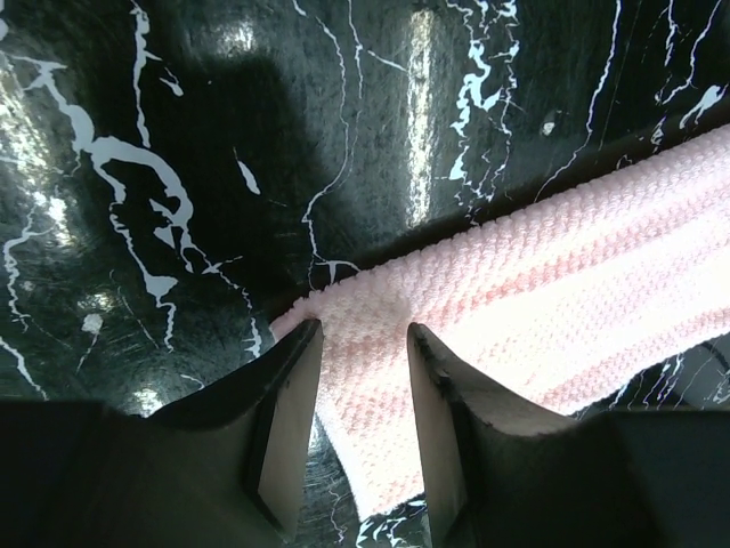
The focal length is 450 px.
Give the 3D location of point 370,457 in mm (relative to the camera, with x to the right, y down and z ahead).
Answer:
(1, 75, 186)

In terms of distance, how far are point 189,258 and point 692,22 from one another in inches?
7.29

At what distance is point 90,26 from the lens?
0.293ft

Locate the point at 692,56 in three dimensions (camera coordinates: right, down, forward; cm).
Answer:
(12.0, -8.2, 16.2)

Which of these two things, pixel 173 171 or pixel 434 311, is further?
pixel 434 311

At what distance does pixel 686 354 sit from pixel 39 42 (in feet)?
1.240

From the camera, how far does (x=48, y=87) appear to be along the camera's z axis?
3.61 inches

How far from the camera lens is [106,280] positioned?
117mm

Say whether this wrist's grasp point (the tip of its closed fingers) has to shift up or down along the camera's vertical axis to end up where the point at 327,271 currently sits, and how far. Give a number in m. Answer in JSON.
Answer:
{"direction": "up", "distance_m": 0.022}

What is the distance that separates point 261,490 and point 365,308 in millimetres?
81

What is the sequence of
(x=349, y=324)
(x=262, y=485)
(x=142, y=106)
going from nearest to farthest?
(x=262, y=485) → (x=142, y=106) → (x=349, y=324)

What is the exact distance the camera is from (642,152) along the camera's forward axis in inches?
7.01

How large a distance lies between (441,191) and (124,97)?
0.094 metres

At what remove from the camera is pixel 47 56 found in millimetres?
89

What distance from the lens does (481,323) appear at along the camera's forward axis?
173 mm

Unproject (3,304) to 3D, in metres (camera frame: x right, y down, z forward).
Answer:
(-0.091, 0.007, 0.110)

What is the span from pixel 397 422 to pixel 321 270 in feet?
0.258

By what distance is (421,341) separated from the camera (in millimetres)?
123

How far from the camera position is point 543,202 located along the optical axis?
0.166 metres

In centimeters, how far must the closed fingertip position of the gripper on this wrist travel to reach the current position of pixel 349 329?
0.5

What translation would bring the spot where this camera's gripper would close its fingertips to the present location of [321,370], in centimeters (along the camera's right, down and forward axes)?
(-1.4, 1.3, 0.7)

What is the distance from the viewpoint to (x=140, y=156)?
0.105 meters

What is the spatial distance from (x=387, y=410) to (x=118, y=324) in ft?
0.335

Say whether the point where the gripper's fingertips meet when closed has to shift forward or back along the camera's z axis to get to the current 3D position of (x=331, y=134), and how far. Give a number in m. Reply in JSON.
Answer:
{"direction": "back", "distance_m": 0.027}

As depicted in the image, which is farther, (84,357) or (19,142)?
(84,357)

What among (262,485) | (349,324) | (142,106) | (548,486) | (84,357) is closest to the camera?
(548,486)

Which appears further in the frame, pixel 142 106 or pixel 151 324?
pixel 151 324
